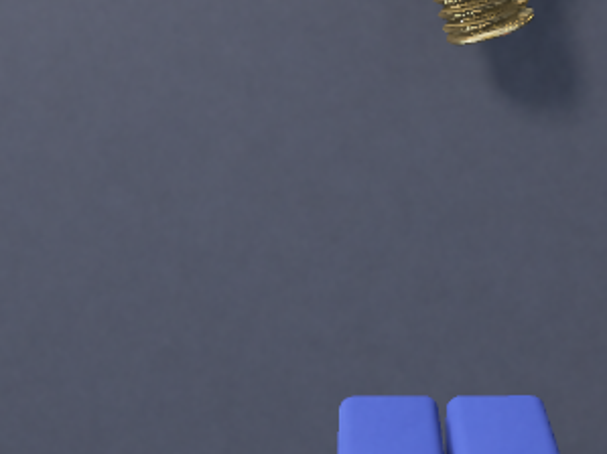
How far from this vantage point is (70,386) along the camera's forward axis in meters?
0.207

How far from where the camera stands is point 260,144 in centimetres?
19.2

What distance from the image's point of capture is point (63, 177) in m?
0.194

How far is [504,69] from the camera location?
0.186 metres

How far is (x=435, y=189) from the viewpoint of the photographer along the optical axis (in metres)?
0.193

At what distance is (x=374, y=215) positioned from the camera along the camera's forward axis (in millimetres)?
195

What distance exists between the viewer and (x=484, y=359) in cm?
20.4

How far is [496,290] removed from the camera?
0.654 ft
